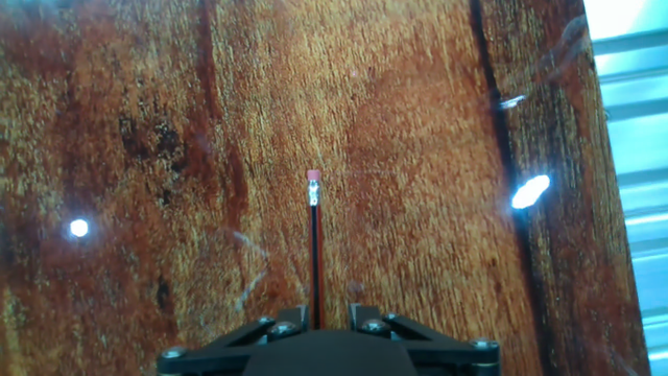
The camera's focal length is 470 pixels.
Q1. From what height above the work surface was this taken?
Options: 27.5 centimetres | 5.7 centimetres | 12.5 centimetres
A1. 27.5 centimetres

